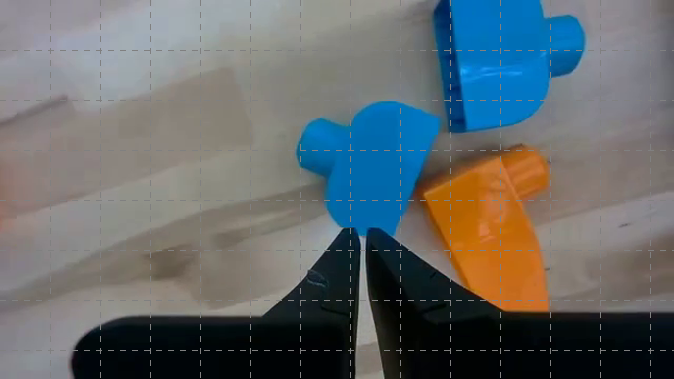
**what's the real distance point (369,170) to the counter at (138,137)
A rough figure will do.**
about 5 inches

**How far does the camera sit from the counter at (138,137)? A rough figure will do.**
about 8 inches

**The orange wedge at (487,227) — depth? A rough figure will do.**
about 6 inches

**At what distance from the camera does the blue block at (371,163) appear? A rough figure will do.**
about 6 inches

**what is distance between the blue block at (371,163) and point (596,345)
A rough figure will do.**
about 5 inches

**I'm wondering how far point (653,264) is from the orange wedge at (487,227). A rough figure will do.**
about 4 inches

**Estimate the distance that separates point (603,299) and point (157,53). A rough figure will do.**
about 11 inches

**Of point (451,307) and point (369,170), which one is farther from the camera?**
point (369,170)

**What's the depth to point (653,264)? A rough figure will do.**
about 7 inches

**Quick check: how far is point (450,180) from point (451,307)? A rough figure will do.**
about 4 inches

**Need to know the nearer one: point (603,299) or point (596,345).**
point (596,345)

